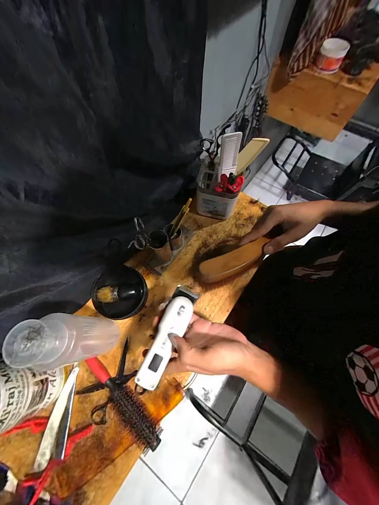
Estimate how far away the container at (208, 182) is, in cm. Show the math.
Edge pixels: (207, 156), (208, 217)
Actual span: about 13.7 cm
Span in pixels = sqrt((208 - 207)^2 + (217 - 156)^2) = 61 px
Focal length: about 190 px
Depth = focal length * actual span / span in pixels = 190 * 13.7 / 61 = 42.7 cm
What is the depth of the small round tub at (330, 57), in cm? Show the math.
Edge pixels: (339, 38), (321, 72)
Actual span: about 13.2 cm
Span in pixels = sqrt((339 - 321)^2 + (72 - 38)^2) = 38 px
Depth = focal length * actual span / span in pixels = 190 * 13.2 / 38 = 66.0 cm
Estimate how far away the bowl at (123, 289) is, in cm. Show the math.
Edge pixels: (91, 292), (148, 292)
Actual span: about 11.3 cm
Span in pixels = 148 - 91 = 57 px
Depth = focal length * actual span / span in pixels = 190 * 11.3 / 57 = 37.7 cm
